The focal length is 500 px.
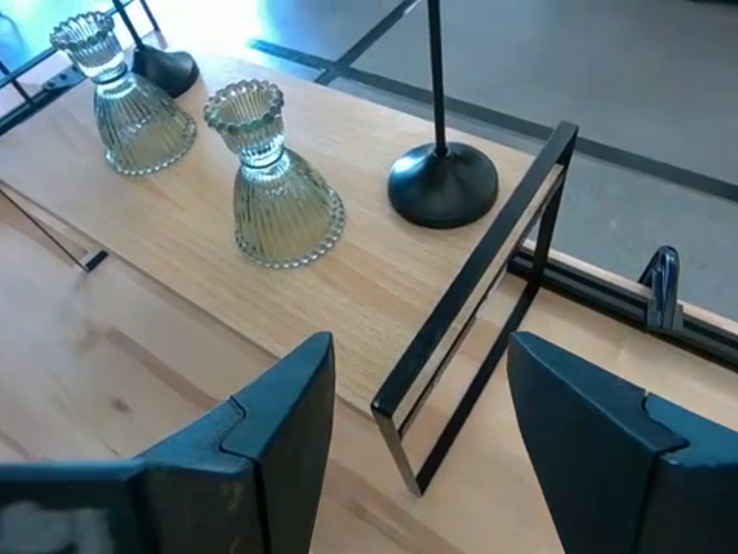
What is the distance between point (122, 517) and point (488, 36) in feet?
8.097

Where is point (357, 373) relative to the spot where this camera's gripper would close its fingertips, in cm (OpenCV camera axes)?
(-2.0, 3.0, 14.4)

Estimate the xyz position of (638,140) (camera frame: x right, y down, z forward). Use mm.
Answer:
(937, -473, 1695)

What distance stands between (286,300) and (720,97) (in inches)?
82.35

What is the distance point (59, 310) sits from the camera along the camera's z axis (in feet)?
1.626

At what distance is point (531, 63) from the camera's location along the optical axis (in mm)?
2028

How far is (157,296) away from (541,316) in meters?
0.358

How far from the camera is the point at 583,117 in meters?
1.802

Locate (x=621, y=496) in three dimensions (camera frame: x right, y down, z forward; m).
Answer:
(0.034, 0.030, 0.067)

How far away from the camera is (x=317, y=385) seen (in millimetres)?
81

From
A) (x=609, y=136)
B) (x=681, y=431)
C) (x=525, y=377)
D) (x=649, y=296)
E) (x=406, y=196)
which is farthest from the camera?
(x=609, y=136)

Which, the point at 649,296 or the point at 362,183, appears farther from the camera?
the point at 649,296

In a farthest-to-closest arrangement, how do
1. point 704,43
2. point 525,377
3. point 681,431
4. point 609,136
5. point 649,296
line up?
point 704,43
point 609,136
point 649,296
point 525,377
point 681,431

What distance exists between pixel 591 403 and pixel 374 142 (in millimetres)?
297

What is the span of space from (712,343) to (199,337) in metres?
0.424

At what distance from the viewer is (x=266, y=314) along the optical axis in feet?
0.923

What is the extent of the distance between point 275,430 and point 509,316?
38.4 cm

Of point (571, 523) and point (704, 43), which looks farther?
point (704, 43)

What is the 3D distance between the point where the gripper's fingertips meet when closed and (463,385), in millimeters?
301

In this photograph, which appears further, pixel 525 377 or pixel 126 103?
pixel 126 103

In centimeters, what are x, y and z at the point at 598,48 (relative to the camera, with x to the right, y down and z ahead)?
(95.4, -94.7, 202.6)

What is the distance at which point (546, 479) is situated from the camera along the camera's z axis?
8.9 cm

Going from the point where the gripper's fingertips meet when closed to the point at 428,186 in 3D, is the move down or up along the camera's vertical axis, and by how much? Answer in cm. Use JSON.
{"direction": "up", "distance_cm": 7.2}

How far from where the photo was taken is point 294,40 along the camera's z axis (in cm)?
235.6

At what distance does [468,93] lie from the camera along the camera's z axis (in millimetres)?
1972

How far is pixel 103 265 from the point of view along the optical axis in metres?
0.521

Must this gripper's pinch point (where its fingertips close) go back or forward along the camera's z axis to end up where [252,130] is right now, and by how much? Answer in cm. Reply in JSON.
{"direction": "forward", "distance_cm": 13.2}
